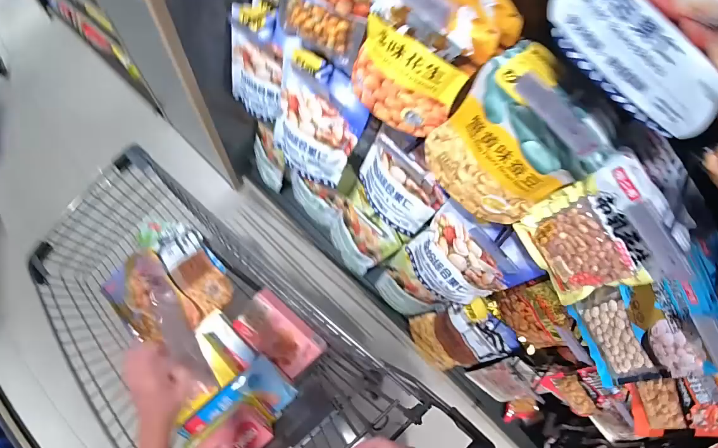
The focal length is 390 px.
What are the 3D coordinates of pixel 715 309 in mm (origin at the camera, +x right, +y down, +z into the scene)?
(450, 76, 327)

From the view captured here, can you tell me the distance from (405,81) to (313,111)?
0.313 metres

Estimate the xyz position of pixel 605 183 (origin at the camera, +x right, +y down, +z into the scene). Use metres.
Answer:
(0.282, -0.061, 0.385)

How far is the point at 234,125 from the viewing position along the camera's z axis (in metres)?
1.192

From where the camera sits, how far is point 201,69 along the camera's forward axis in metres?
1.008

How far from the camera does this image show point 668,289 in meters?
0.378

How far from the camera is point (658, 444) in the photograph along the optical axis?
0.483 meters

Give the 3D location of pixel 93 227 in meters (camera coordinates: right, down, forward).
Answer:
(-0.606, -0.024, 0.745)

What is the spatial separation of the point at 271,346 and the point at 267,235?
2.055ft

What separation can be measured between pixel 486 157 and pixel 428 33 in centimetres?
17.6

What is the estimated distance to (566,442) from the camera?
0.985m

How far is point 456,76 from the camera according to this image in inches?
18.38

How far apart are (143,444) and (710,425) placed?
0.841m

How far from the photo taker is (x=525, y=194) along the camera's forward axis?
48.3 centimetres

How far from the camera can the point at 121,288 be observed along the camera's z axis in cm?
82.6

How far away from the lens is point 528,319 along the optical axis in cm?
75.1
